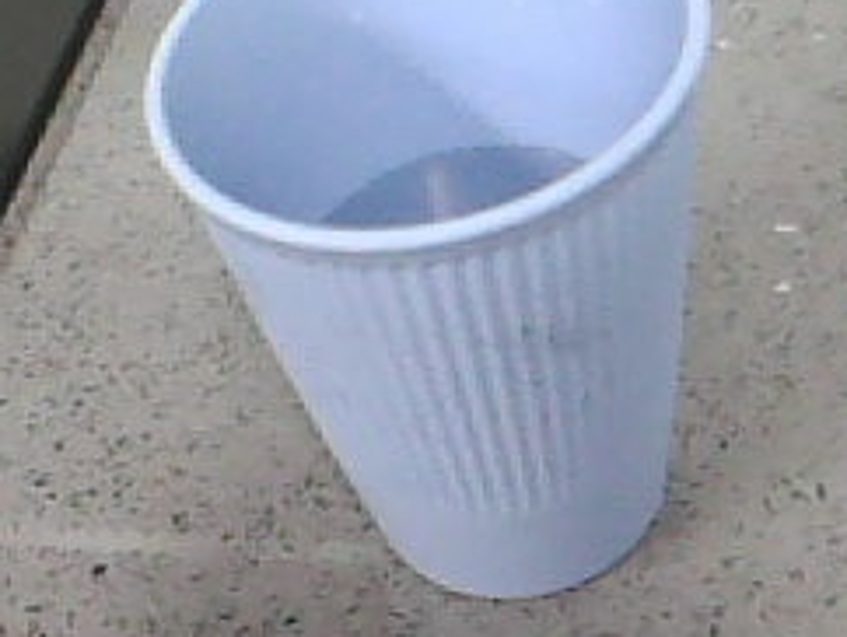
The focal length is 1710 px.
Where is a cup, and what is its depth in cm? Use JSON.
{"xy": [421, 106], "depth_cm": 29.1}
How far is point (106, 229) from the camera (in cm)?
39.7
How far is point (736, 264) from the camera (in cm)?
34.8
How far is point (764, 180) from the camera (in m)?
0.362
